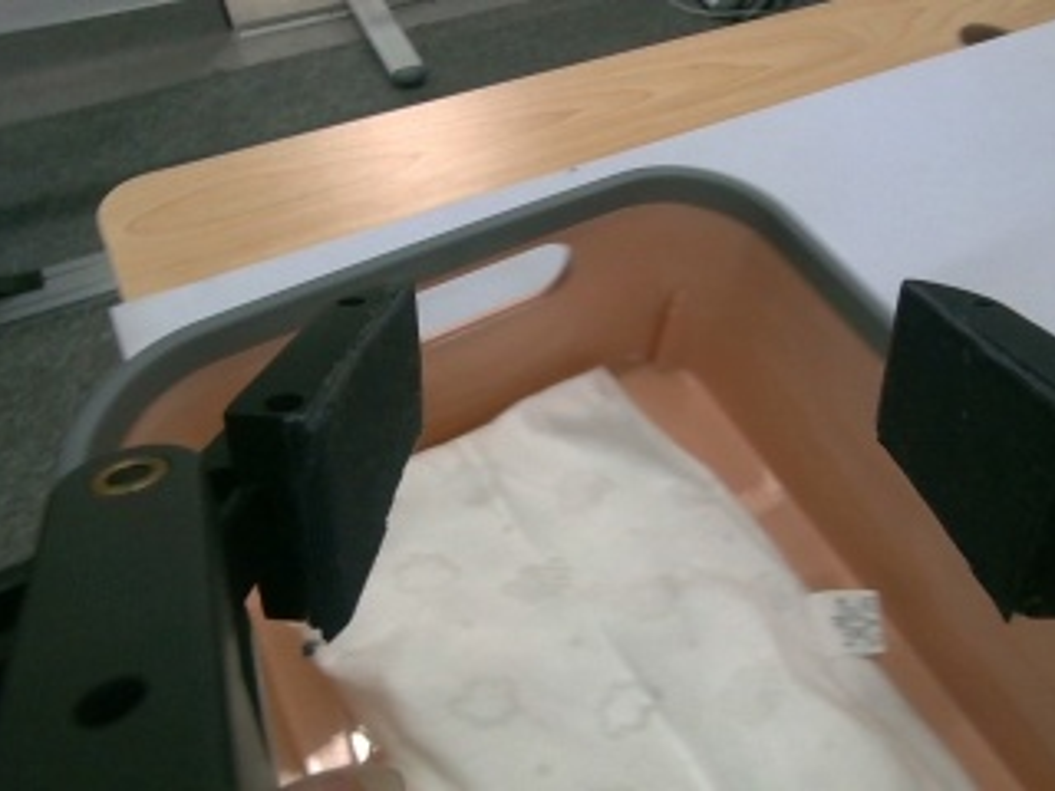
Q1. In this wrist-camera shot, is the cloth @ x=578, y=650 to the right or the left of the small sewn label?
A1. left

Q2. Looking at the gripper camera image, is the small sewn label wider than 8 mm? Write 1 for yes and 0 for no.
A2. 1

